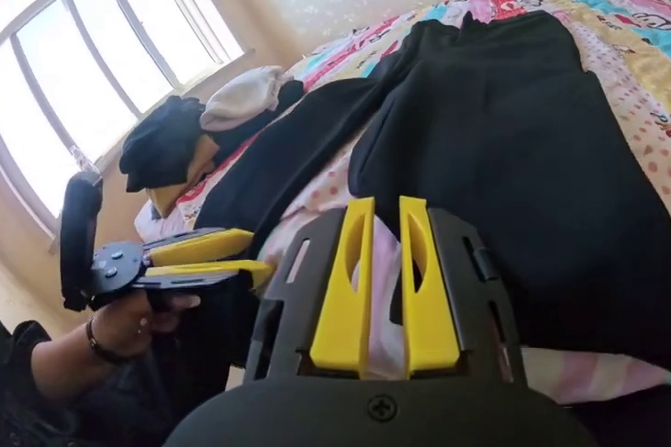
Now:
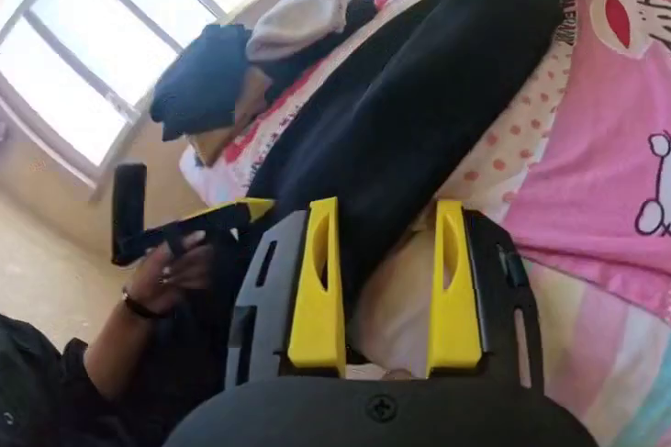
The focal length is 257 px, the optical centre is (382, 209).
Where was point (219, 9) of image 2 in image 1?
[177, 80]
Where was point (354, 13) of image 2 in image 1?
[285, 95]
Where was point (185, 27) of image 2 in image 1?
[146, 96]
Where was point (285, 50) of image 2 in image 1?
[230, 124]
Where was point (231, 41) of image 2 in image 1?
[189, 111]
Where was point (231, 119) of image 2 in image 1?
[185, 177]
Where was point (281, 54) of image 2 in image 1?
[227, 127]
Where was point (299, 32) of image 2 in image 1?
[242, 109]
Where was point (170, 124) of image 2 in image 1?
[134, 176]
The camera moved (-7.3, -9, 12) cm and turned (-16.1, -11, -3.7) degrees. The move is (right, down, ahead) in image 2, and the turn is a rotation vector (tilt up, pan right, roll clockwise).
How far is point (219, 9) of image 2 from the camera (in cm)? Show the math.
Match in image 1: (177, 80)
Lens distortion: too large to triangulate
Depth by eye: about 117.7 cm
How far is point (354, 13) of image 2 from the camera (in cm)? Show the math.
Match in image 1: (285, 95)
Lens distortion: too large to triangulate
Depth by eye: about 53.0 cm
